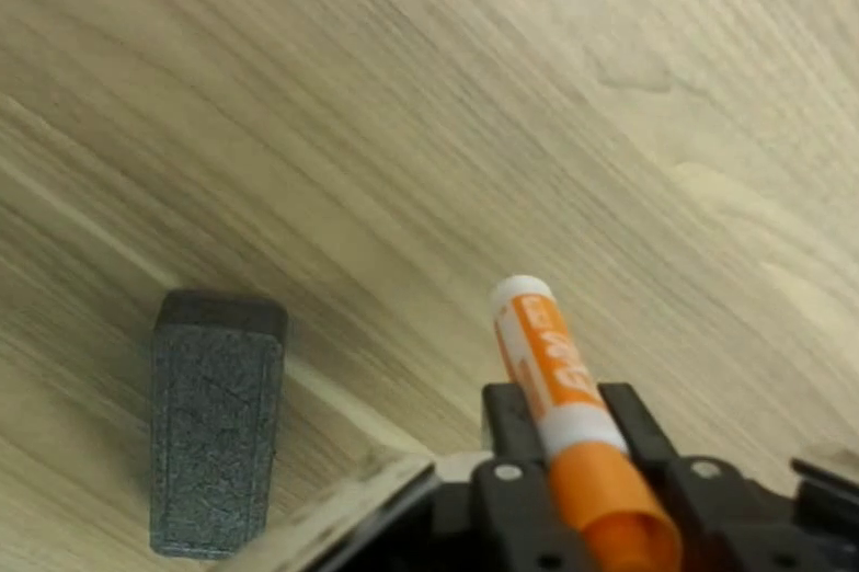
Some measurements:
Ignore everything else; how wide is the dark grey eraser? 5.1 centimeters
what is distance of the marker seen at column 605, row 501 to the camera 12.4 centimeters
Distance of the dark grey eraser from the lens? 31.4 centimeters
